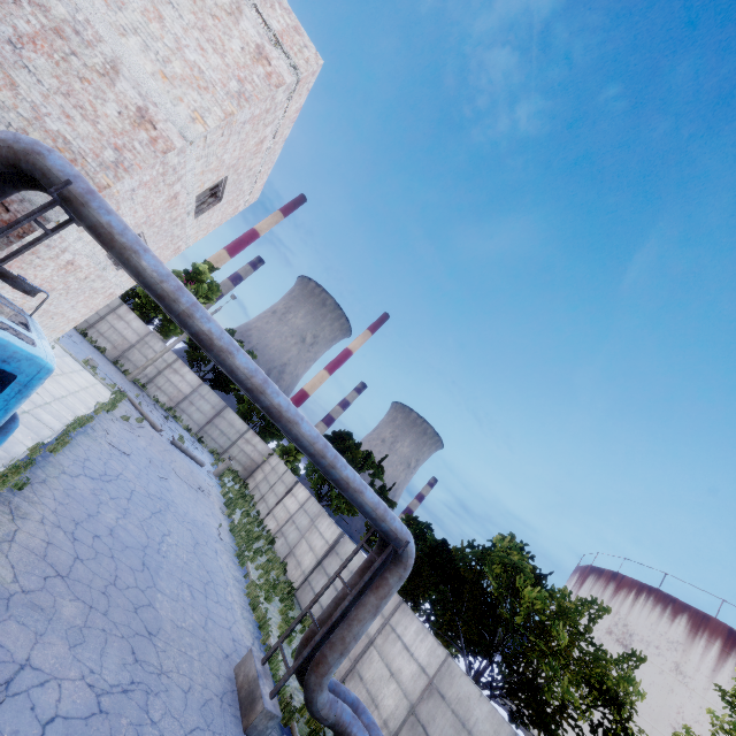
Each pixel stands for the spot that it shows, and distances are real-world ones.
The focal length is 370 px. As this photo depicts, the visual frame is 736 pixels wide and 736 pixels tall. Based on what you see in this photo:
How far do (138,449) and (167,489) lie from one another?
9.05 feet

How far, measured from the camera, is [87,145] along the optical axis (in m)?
7.98

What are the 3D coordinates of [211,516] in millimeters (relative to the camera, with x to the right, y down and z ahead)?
(-7558, 7171, 17719)

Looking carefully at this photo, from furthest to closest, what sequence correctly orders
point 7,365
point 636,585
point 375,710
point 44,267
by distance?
1. point 636,585
2. point 375,710
3. point 44,267
4. point 7,365

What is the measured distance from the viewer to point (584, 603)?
15273 millimetres

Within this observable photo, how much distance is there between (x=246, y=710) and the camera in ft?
26.5

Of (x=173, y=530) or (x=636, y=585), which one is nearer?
(x=173, y=530)

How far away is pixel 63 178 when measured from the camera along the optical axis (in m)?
6.12

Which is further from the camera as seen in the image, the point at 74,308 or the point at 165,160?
the point at 74,308

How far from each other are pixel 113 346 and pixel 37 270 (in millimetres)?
23114

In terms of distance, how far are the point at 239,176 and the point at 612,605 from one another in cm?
8375

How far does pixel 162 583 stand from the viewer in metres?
9.75

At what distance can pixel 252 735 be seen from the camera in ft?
25.5

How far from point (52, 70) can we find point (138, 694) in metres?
12.2

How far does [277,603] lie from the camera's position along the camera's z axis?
51.3ft

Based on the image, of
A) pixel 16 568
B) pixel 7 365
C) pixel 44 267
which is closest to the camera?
pixel 7 365

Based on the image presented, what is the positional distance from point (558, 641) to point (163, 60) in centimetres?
2035

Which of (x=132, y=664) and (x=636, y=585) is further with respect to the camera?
(x=636, y=585)

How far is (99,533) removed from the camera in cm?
927

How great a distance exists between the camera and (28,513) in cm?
777

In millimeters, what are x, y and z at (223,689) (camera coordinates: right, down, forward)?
(-3260, 7260, 8312)

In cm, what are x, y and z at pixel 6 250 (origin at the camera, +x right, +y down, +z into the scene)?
(-738, -240, 751)

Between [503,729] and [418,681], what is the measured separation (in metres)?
3.06
